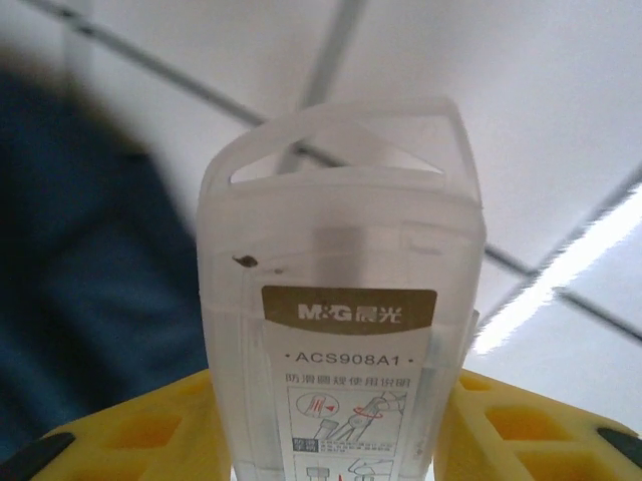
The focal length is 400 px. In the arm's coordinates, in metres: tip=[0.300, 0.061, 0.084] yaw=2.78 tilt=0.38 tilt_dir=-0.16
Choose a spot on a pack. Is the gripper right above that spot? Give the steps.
Pack: pixel (341, 291)
Where the gripper would land: (329, 390)
Error right in the image ≈ 0.006 m
Error up in the image ≈ 0.040 m
Image right, in the arm's axes = (cos(yaw), sin(yaw)) = (cos(2.78), sin(2.78)) = (-0.935, 0.354)
Image up, in the arm's axes = (-sin(yaw), cos(yaw)) = (-0.354, -0.935)
Move = error right × image right + error up × image up = 0.006 × (-0.935, 0.354) + 0.040 × (-0.354, -0.935) = (-0.020, -0.035) m
Target = tip + move = (0.300, 0.061) + (-0.020, -0.035) = (0.280, 0.026) m
Distance to move = √((-0.020)² + (-0.035)²) = 0.040 m
Lined up (within 0.02 m)? 0.040 ≥ 0.02, so no
